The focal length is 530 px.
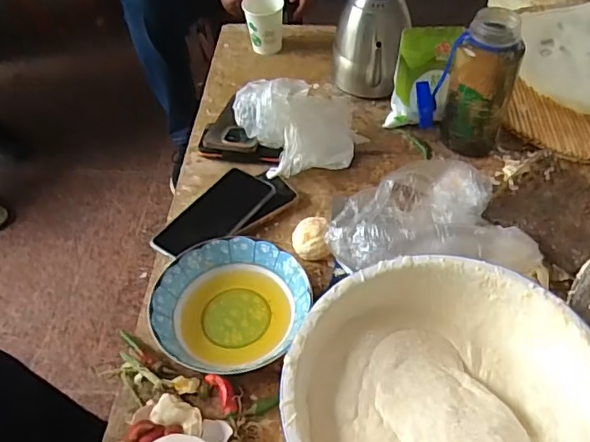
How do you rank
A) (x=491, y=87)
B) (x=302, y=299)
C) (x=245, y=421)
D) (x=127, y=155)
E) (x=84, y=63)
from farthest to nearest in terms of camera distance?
(x=84, y=63)
(x=127, y=155)
(x=491, y=87)
(x=302, y=299)
(x=245, y=421)

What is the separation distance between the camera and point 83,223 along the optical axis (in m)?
1.366

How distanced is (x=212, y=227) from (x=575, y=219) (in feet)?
1.543

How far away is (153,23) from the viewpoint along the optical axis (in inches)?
47.10

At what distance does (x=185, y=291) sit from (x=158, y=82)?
0.780 m

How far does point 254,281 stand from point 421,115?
1.105 feet

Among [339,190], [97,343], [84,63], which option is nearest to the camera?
[339,190]

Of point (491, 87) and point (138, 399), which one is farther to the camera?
point (491, 87)

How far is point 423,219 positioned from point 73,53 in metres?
1.658

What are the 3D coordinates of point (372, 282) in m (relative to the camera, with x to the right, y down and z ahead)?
(0.080, 0.063, 0.534)

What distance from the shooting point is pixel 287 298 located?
611 millimetres

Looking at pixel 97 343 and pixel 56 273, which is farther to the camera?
pixel 56 273

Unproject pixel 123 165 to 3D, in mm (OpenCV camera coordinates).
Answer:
(-462, -149, 1495)

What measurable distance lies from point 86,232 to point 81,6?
39.09 inches

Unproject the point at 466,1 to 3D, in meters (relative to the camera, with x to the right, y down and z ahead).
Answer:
(0.726, -0.928, 2.237)

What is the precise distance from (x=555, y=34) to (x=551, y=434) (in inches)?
29.19

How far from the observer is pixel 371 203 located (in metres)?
0.651

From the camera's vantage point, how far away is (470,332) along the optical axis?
1.817ft

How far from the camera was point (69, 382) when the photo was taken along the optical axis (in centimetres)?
107.8

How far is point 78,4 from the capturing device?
1.928 m

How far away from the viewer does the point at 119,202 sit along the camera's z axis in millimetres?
1398

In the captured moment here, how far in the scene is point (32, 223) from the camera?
1370 mm
